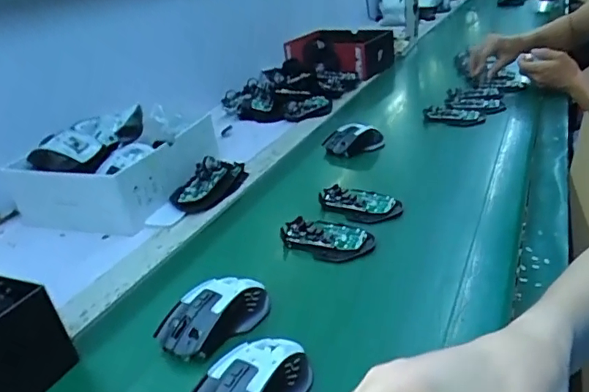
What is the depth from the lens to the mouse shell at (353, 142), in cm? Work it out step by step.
Edges: (324, 147), (381, 132)
Physical size across the line of sight ≈ 10.5 cm
Size in the image = √((381 - 324)² + (147 - 132)²) = 59 px
Focal length ≈ 490 px
Distance = focal length × physical size / size in the image = 490 × 10.5 / 59 = 87.2 cm
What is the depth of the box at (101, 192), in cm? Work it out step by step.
Edges: (14, 202), (217, 153)
Physical size across the line of sight ≈ 32.7 cm
Size in the image = √((217 - 14)² + (202 - 153)²) = 209 px
Distance = focal length × physical size / size in the image = 490 × 32.7 / 209 = 76.7 cm
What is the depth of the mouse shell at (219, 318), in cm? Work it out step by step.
Edges: (162, 348), (263, 284)
Physical size across the line of sight ≈ 11.7 cm
Size in the image = √((263 - 162)² + (348 - 284)²) = 120 px
Distance = focal length × physical size / size in the image = 490 × 11.7 / 120 = 47.8 cm
